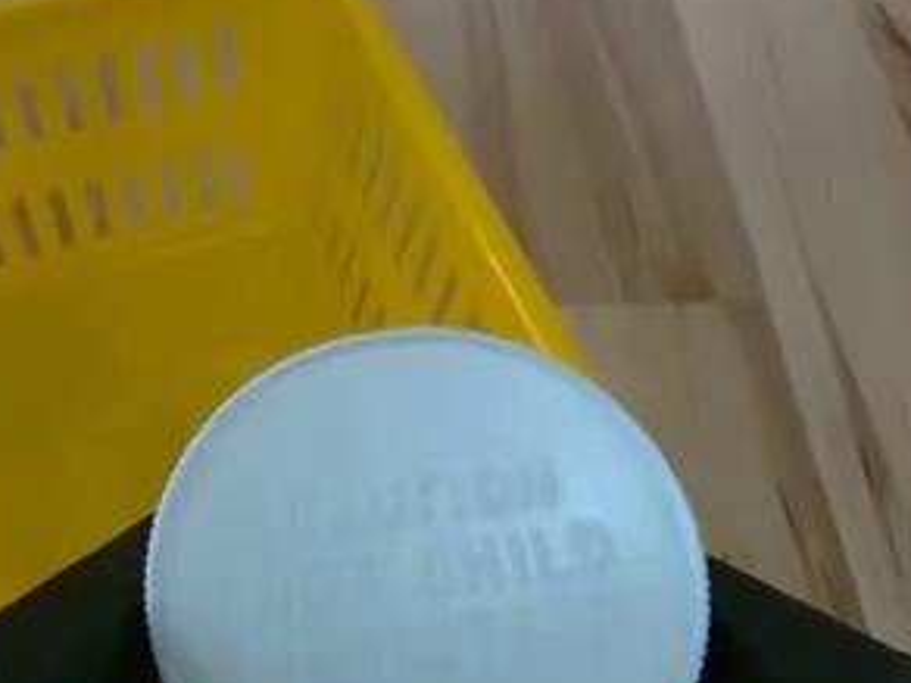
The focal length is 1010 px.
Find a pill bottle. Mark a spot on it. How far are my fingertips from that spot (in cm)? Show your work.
Where the fingertips would meet: at (413, 575), depth: about 11.0 cm
Pill bottle: at (428, 637), depth: about 7.6 cm
Ahead = object depth - fingertip depth = 7.6 - 11.0 = -3.4 cm
Right of the fingertips: about -0.2 cm
Down from the fingertips: about -0.1 cm
Distance = sqrt(ahead^2 + right^2 + down^2) = sqrt((-3.4)^2 + (-0.2)^2 + (-0.1)^2) = 3.4 cm
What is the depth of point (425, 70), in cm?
23.4
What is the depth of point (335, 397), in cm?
8.6
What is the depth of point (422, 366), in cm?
8.6
